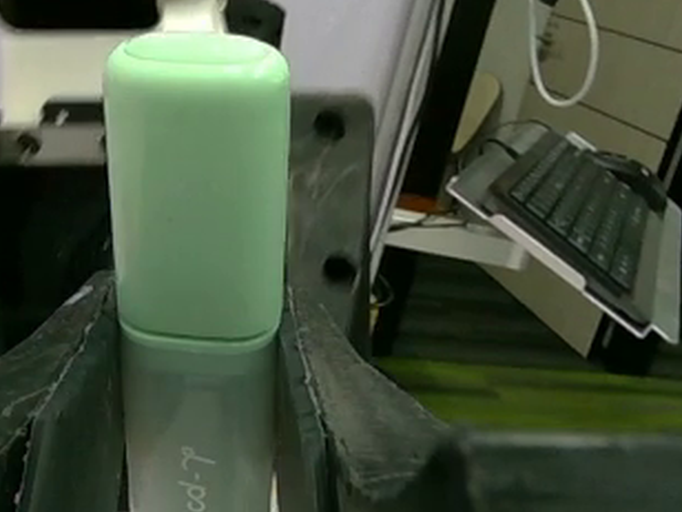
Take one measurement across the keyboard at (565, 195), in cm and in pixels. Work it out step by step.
Real span ~ 12.6 cm
Endpoints: (520, 157), (639, 256)
Span in pixels = sqrt((639 - 520)**2 + (256 - 157)**2) = 155 px
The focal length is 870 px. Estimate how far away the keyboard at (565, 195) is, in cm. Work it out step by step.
Distance = focal length * real span / span in pixels = 870 * 12.6 / 155 = 70.7 cm
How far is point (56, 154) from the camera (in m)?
0.21
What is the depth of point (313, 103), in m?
0.20
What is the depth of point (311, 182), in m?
0.19
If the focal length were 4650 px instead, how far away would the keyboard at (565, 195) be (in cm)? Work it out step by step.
Distance = focal length * real span / span in pixels = 4650 * 12.6 / 155 = 378.0 cm
